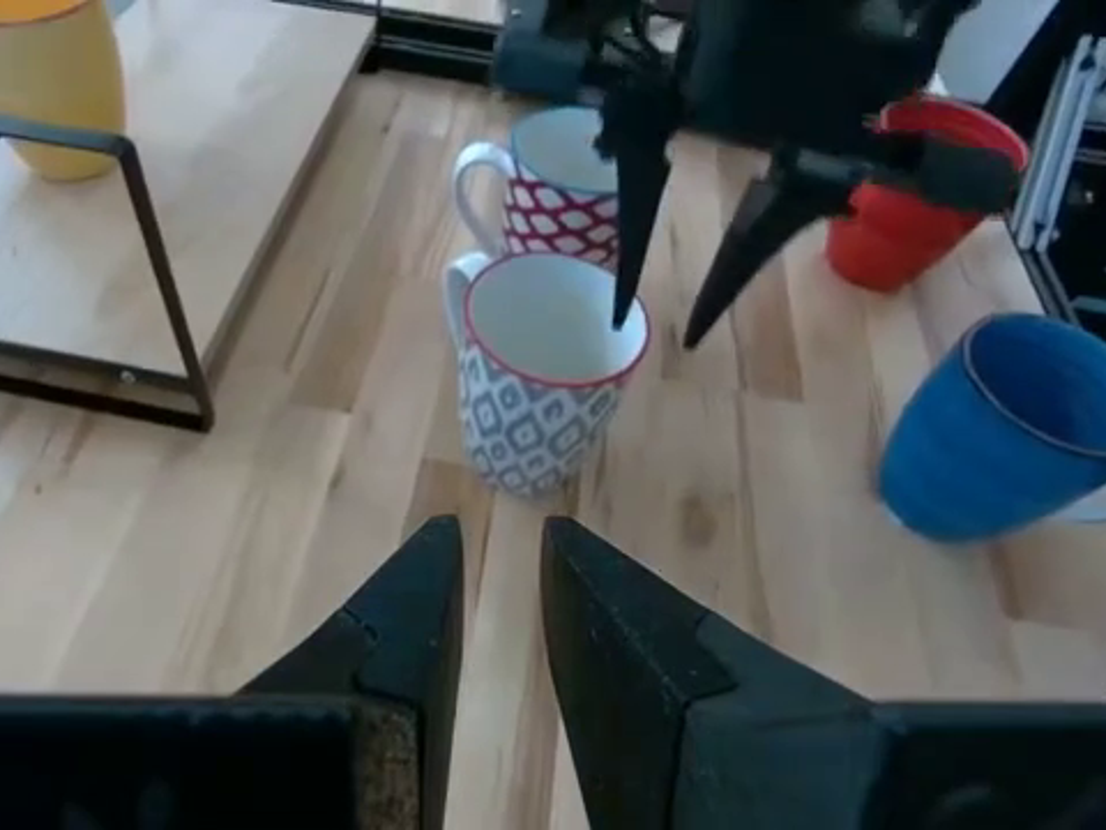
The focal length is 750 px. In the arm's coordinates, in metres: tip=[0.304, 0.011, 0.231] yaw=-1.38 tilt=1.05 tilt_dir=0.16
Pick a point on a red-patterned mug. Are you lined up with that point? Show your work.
Red-patterned mug: at (561, 197)
Where the gripper would land if lowered straight down: below the image
Gap right in the image: about 0.058 m
Gap up in the image: about 0.292 m
Image right, in the arm's axes = (cos(yaw), sin(yaw)) = (cos(-1.38), sin(-1.38)) = (0.190, -0.982)
Image up, in the arm's axes = (-sin(yaw), cos(yaw)) = (0.982, 0.190)
Move = gap right * image right + gap up * image up = 0.058 * (0.190, -0.982) + 0.292 * (0.982, 0.190) = (0.298, -0.001) m
Target = tip + move = (0.304, 0.011) + (0.298, -0.001) = (0.602, 0.010) m
Length of the move = sqrt(0.298^2 + (-0.001)^2) = 0.298 m
Lined up (within 0.02 m)? 0.298 >= 0.02, so no
